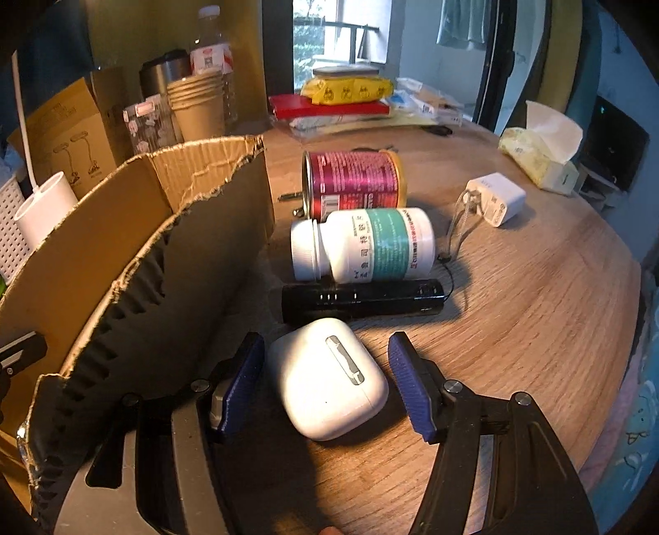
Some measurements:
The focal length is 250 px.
Prompt: How far back from the lens is the white charger at [494, 198]? Write "n/a" for anything that's not in the picture.
Response: 7.1 inches.

Prompt: I want to know how far the white pill bottle is from the camera. Write "n/a" for anything that's not in the picture.
Response: 4.9 inches.

Prompt: Do you have the box in sight? Yes or no?
Response: Yes.

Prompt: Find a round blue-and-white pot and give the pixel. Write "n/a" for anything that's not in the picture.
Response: n/a

Prompt: Do you see a red can anywhere? Yes or no?
Response: Yes.

